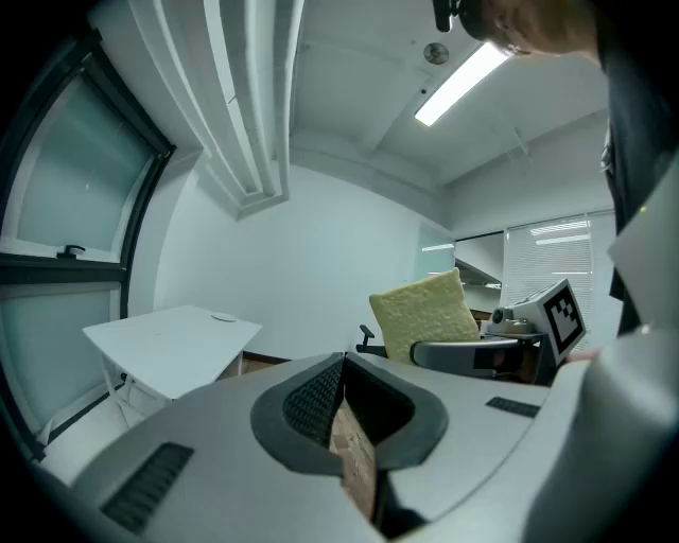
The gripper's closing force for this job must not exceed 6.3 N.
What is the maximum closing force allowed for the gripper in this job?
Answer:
The maximum closing force allowed is 6.3 N.
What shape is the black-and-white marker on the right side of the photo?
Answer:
The marker is square.
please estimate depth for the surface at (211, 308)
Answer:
The camera sees the surface at (211, 308) at a depth of 1.4 meters.
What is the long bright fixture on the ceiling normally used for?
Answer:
It is used to light up the room.
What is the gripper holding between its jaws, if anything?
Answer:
The gripper does not appear to be holding anything.
